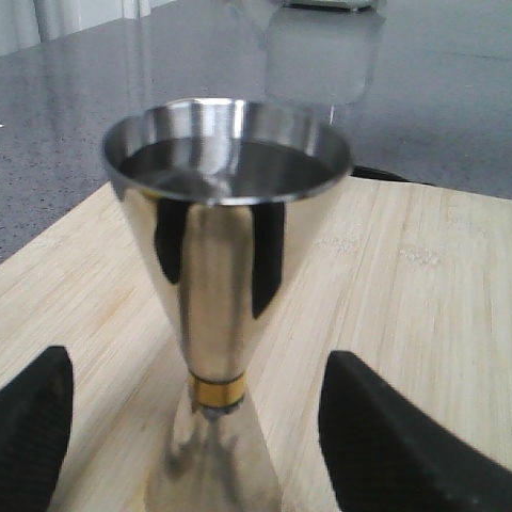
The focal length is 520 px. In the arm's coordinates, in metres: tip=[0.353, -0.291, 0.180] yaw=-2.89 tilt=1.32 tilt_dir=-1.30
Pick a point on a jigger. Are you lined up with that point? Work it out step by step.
Jigger: pixel (223, 184)
Spot straight below the gripper: (199, 383)
Gap right in the image ≈ 0.007 m
Gap up in the image ≈ 0.026 m
Image right, in the arm's axes = (cos(yaw), sin(yaw)) = (cos(-2.89), sin(-2.89)) = (-0.969, -0.249)
Image up, in the arm's axes = (-sin(yaw), cos(yaw)) = (0.249, -0.969)
Move = gap right × image right + gap up × image up = 0.007 × (-0.969, -0.249) + 0.026 × (0.249, -0.969) = (0.000, -0.027) m
Target = tip + move = (0.353, -0.291) + (0.000, -0.027) = (0.353, -0.318) m
Length of the move = √(0.000² + (-0.027)²) = 0.027 m
Lined up (within 0.02 m)? 0.027 ≥ 0.02, so no
